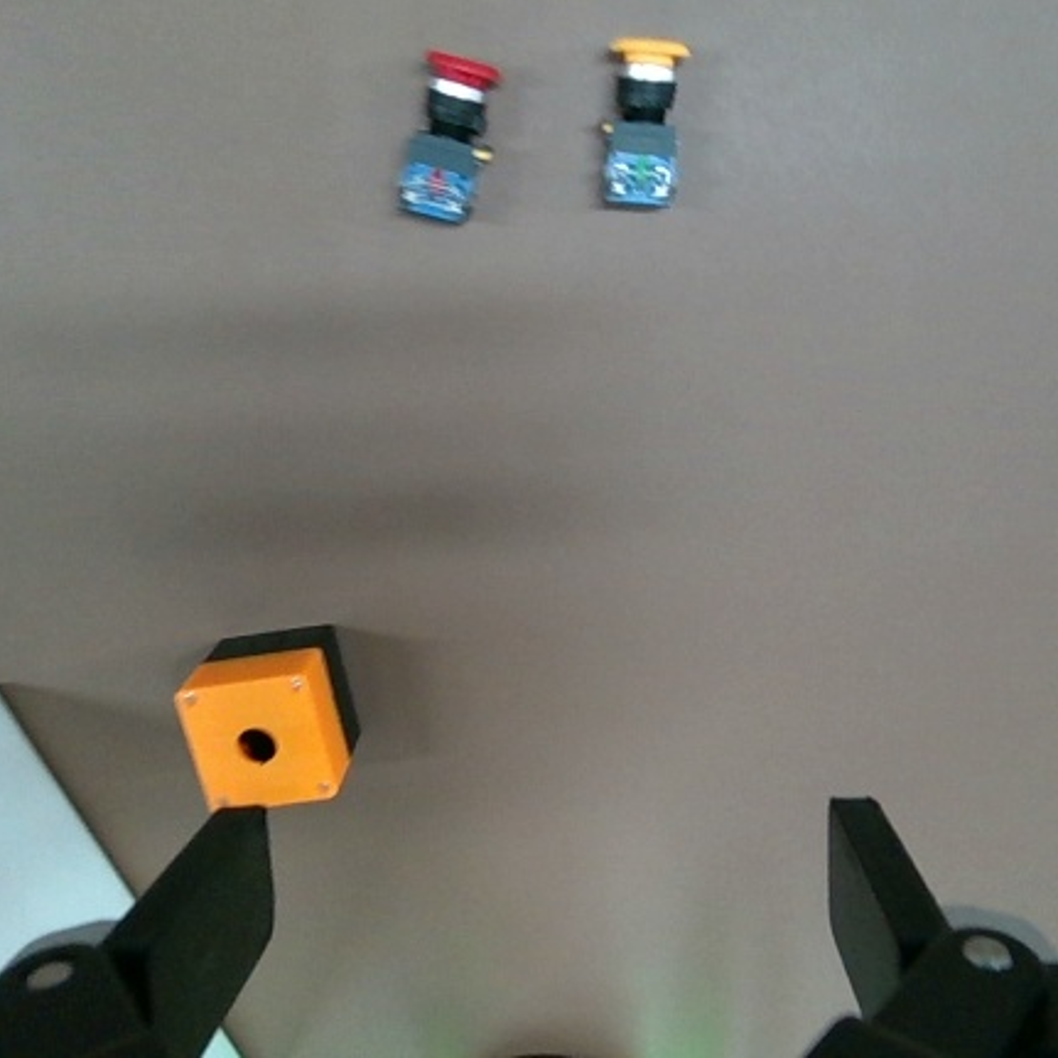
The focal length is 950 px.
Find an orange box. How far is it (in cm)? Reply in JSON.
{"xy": [266, 708], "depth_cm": 51.1}
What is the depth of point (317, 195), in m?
0.494
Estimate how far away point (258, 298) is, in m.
0.509
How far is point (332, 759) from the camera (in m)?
0.527
